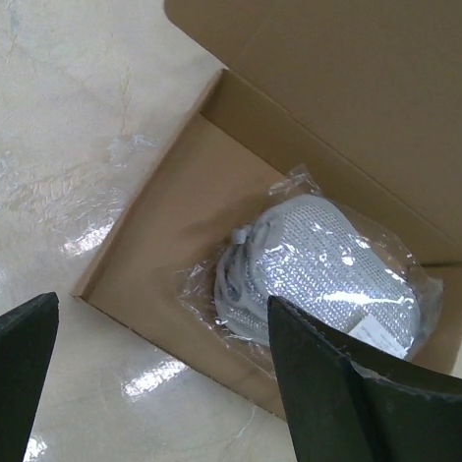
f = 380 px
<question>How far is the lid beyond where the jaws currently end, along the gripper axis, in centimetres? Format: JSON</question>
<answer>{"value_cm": 13.4}</answer>
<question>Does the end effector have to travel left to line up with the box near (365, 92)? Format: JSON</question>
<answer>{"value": false}</answer>
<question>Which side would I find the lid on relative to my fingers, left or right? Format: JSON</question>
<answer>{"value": "right"}</answer>
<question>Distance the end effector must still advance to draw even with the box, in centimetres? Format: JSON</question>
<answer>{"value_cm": 13.9}</answer>
